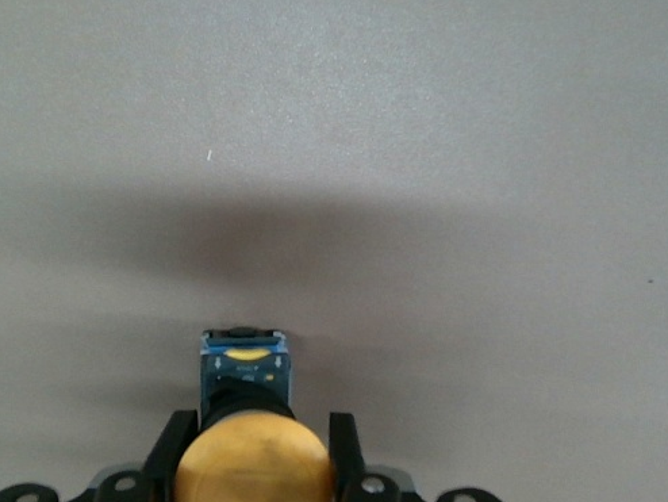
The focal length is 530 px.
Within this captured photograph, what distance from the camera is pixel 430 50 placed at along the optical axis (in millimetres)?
185

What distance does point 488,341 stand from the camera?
0.203 m

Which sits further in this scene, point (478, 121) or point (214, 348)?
point (478, 121)

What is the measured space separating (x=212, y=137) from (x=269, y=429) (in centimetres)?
10.5

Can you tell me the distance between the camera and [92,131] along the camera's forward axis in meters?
0.180

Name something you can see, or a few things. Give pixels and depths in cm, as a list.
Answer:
- yellow button [253,487]: 12.4 cm

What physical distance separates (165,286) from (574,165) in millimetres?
156

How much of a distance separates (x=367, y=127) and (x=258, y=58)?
1.76 inches

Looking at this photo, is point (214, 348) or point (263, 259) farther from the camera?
point (263, 259)

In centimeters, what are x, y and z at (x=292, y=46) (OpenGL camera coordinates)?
(-1.4, 7.1, -18.1)

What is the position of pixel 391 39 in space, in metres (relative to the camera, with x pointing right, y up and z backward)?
(0.020, 0.073, -0.183)

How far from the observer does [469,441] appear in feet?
0.687

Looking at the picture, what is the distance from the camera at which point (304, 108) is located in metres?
0.185

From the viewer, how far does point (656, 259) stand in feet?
0.666

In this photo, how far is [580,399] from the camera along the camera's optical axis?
0.688 feet

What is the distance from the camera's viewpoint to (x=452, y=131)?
19.0cm

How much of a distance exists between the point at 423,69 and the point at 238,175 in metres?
0.075
